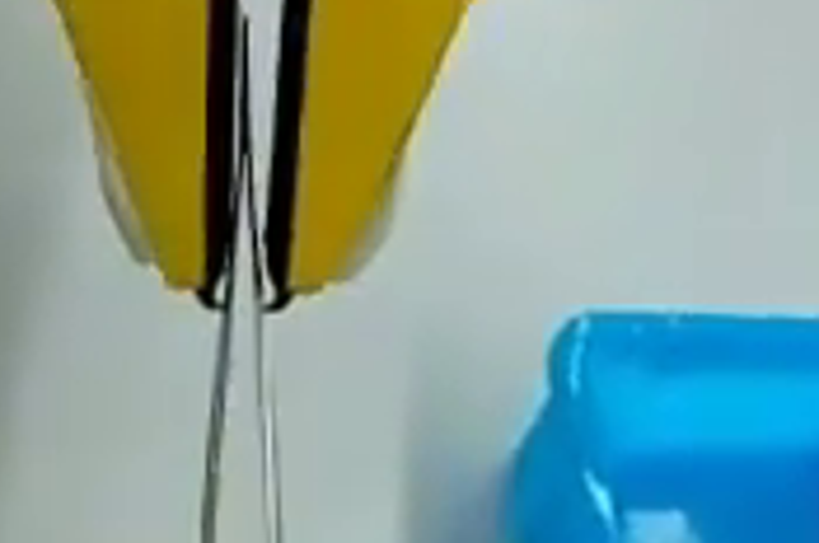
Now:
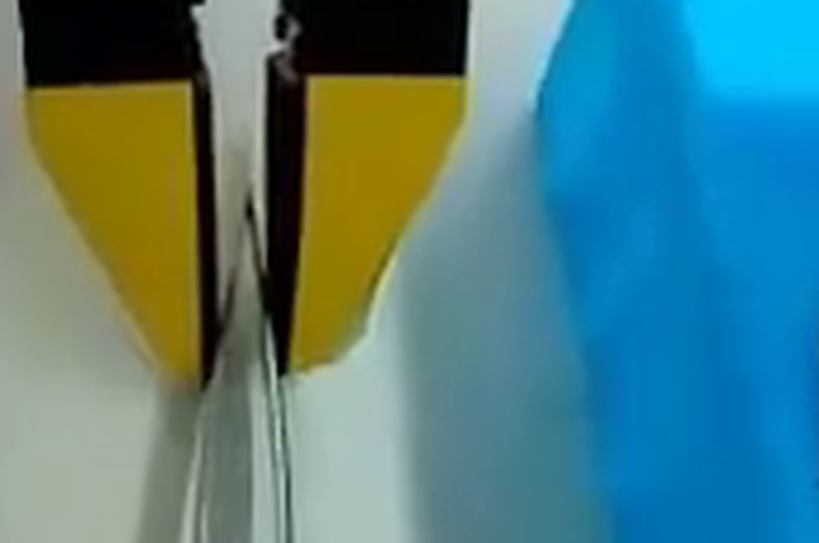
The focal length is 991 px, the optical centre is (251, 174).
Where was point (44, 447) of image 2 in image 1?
out of view
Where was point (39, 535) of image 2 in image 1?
out of view
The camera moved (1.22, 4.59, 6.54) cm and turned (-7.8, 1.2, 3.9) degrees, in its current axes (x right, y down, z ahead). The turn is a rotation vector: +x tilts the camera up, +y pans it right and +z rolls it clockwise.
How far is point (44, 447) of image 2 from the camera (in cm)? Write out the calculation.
Same point in image 1: out of view, so can't triangulate
Depth ≈ 13.5 cm
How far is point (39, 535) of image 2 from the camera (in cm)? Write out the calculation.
Same point in image 1: out of view, so can't triangulate
Depth ≈ 12.7 cm
